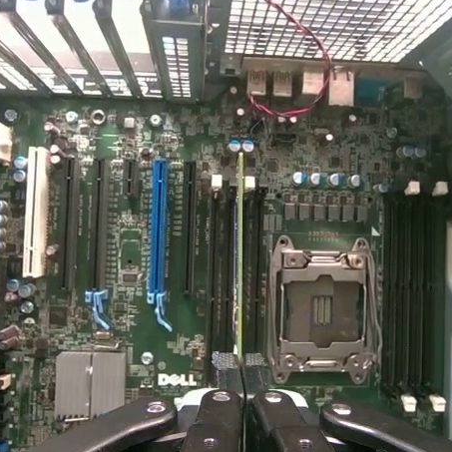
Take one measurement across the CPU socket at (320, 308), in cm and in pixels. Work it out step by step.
True size ≈ 8.4 cm
Edges: (319, 371), (321, 250)
Size in the image = √((321 - 319)² + (371 - 250)²) = 121 px
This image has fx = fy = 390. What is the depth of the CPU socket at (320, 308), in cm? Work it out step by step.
Distance = focal length · true size / size in the image = 390 · 8.4 / 121 = 27.1 cm
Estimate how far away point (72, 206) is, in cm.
26.4
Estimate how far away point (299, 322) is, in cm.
27.6
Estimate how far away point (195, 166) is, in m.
0.270
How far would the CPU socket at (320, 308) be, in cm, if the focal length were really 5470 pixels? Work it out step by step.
Distance = focal length · true size / size in the image = 5470 · 8.4 / 121 = 379.7 cm
